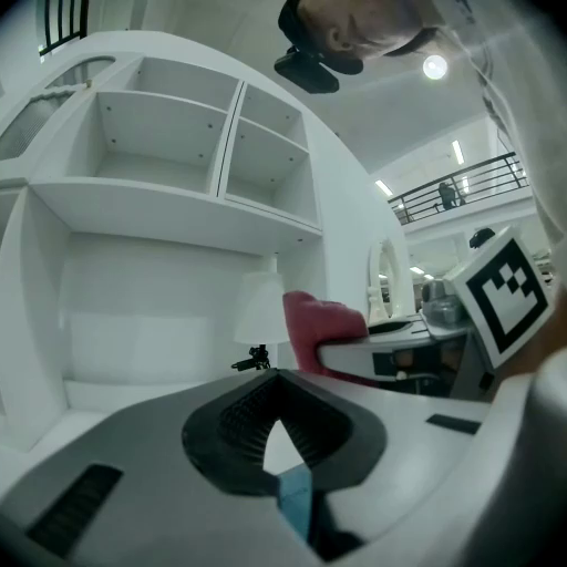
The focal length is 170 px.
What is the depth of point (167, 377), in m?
0.385
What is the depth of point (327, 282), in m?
0.393
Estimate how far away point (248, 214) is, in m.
0.296
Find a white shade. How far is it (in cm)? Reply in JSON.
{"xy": [260, 323], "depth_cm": 35.6}
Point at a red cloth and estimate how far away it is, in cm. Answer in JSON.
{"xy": [315, 321], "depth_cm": 13.8}
